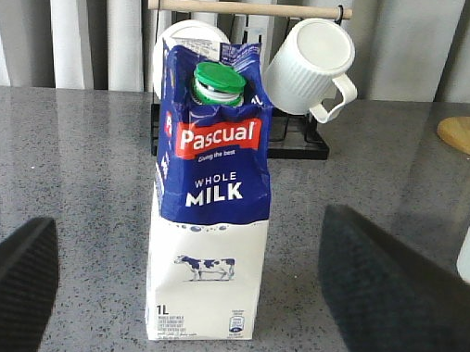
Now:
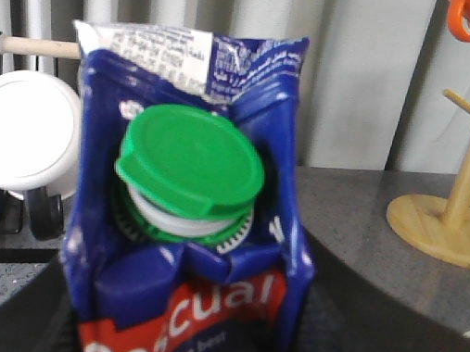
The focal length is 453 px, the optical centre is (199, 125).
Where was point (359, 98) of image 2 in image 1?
[413, 41]
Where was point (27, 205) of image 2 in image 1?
hidden
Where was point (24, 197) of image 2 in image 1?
hidden
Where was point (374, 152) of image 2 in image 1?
[425, 86]
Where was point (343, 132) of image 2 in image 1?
[399, 70]
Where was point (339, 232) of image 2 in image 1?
[400, 142]
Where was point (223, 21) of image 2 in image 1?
out of view
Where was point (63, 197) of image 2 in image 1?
hidden
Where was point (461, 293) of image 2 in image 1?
out of view
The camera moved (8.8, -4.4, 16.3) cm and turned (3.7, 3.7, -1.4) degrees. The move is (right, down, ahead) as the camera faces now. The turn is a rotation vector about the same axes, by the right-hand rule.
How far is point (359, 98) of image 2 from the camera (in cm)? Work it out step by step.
Match in image 1: (413, 41)
Lens distortion: small
With the camera's turn undone = (413, 41) rotated by (-3.7, -3.7, 1.4) degrees = (378, 78)
Shift in y = 78 - 98 = -20 px
Pixels from centre = 78 - 125 = -47 px
Depth = (focal length * move down - pixels from centre * move ahead) / shift = (453 * (-4.4) - (-47) * 16.3) / (-20) = (-1993.2 - (-766.1)) / (-20) = -1227.1 / (-20) = 61.4 cm
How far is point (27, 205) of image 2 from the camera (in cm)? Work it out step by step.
Match in image 1: hidden, so can't triangulate
Depth ~ 32.4 cm
